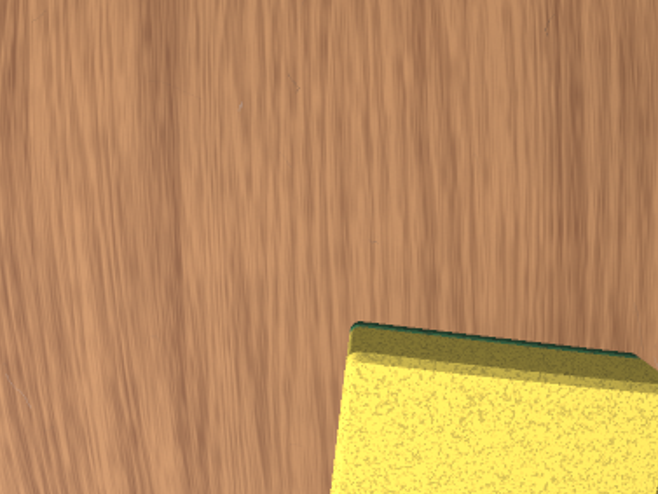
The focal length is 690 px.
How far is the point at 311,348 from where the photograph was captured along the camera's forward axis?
19.7 centimetres

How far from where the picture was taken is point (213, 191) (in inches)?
7.62

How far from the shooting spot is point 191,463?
0.667 ft

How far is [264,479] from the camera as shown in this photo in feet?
0.664

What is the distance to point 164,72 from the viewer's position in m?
0.191

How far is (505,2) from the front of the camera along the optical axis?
183 mm

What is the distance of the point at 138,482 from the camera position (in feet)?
0.673
